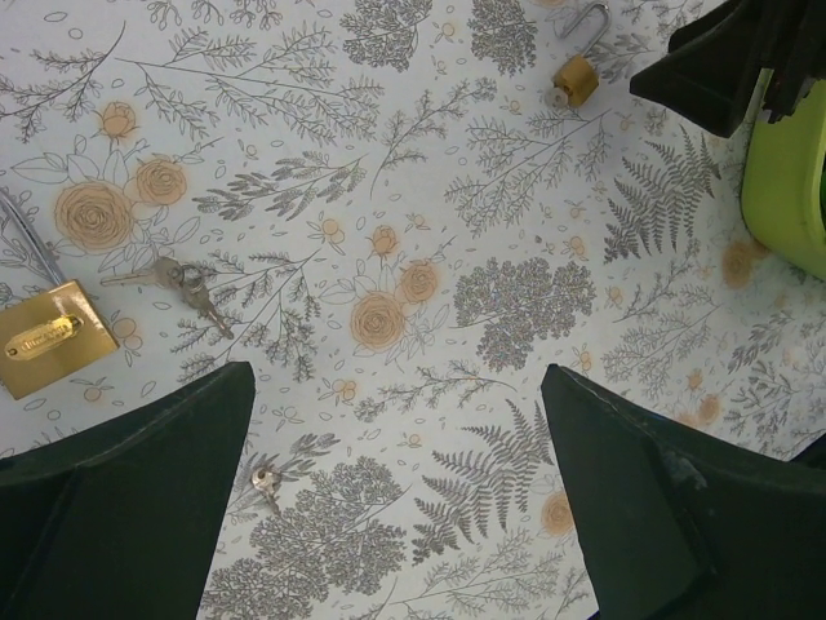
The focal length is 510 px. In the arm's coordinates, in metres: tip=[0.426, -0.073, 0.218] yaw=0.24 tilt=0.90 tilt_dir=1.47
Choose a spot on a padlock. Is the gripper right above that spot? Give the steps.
Padlock: pixel (53, 335)
Where the gripper would land: (286, 328)
Gap right in the image ≈ -0.127 m
Gap up in the image ≈ -0.001 m
Image right, in the arm's axes = (cos(yaw), sin(yaw)) = (cos(0.24), sin(0.24)) = (0.971, 0.238)
Image up, in the arm's axes = (-sin(yaw), cos(yaw)) = (-0.238, 0.971)
Move = gap right × image right + gap up × image up = -0.127 × (0.971, 0.238) + (-0.001) × (-0.238, 0.971) = (-0.123, -0.031) m
New position = tip + move = (0.426, -0.073) + (-0.123, -0.031) = (0.303, -0.104) m
Distance to move = √((-0.123)² + (-0.031)²) = 0.127 m
Lined up (within 0.02 m)? 0.127 ≥ 0.02, so no
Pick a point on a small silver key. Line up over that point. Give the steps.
Small silver key: pixel (164, 271)
Where the gripper would land: (286, 328)
Gap right in the image ≈ -0.072 m
Gap up in the image ≈ 0.034 m
Image right, in the arm's axes = (cos(yaw), sin(yaw)) = (cos(0.24), sin(0.24)) = (0.971, 0.238)
Image up, in the arm's axes = (-sin(yaw), cos(yaw)) = (-0.238, 0.971)
Move = gap right × image right + gap up × image up = -0.072 × (0.971, 0.238) + 0.034 × (-0.238, 0.971) = (-0.078, 0.016) m
New position = tip + move = (0.426, -0.073) + (-0.078, 0.016) = (0.348, -0.057) m
Distance to move = √((-0.078)² + 0.016²) = 0.080 m
Lined up before moving (within 0.02 m)? 0.080 ≥ 0.02, so no
